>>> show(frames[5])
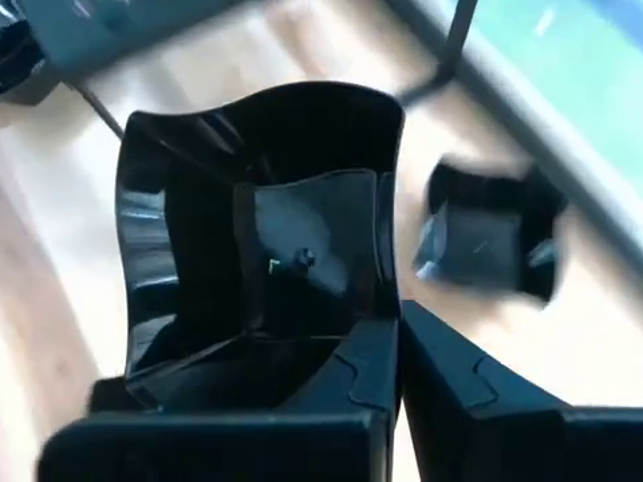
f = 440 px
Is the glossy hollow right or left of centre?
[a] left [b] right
[b] right

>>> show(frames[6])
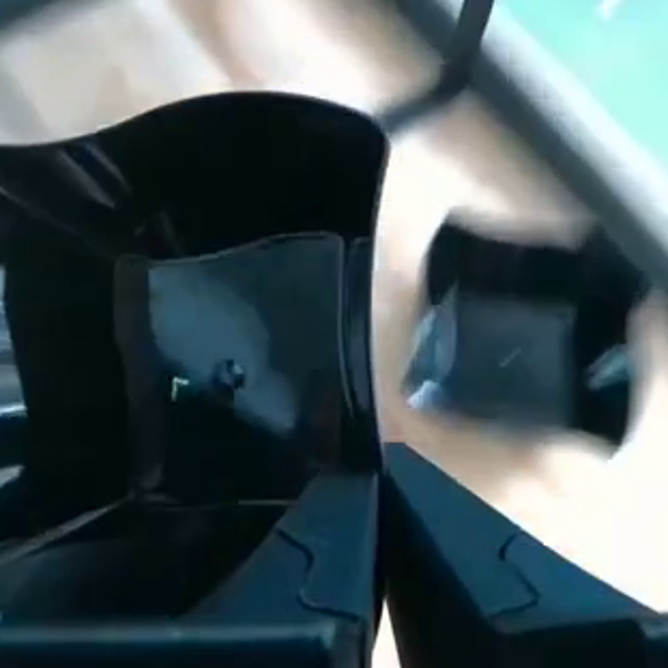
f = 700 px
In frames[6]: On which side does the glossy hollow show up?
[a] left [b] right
[b] right

